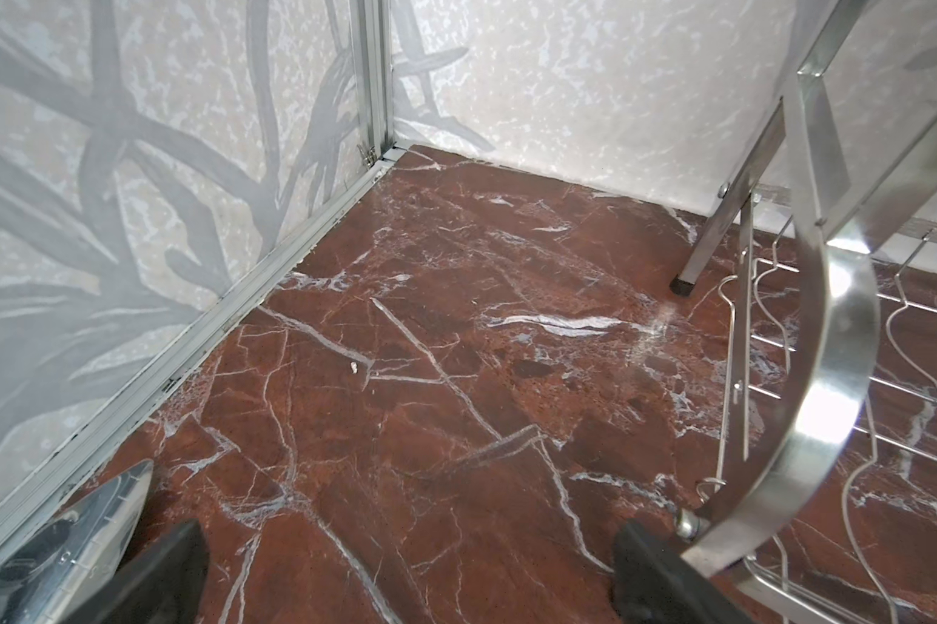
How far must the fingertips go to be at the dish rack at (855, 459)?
30.0 cm

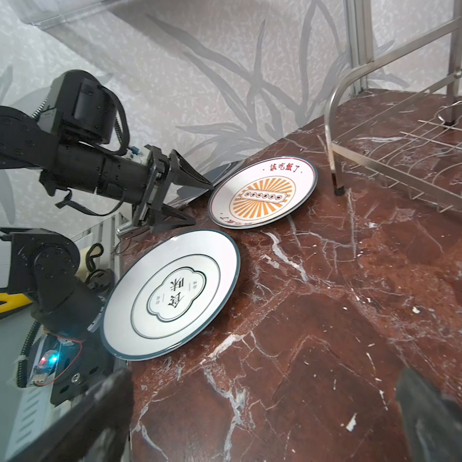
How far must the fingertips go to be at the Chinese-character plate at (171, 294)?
30.6 cm

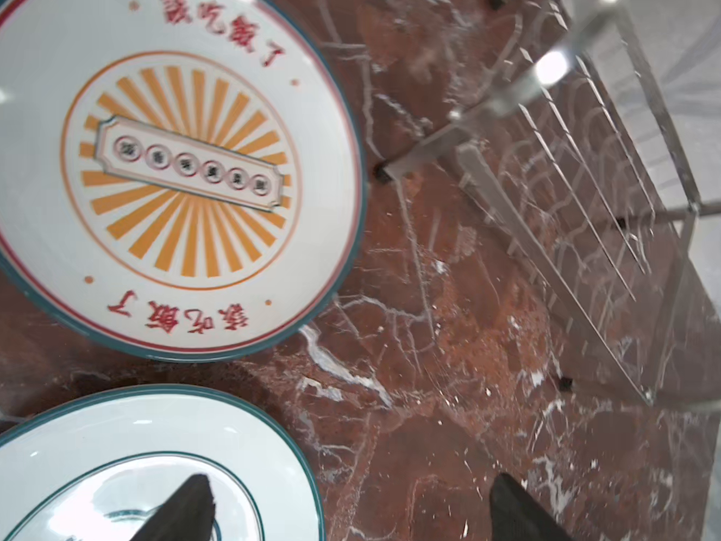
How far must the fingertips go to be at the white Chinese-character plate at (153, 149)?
19.2 cm

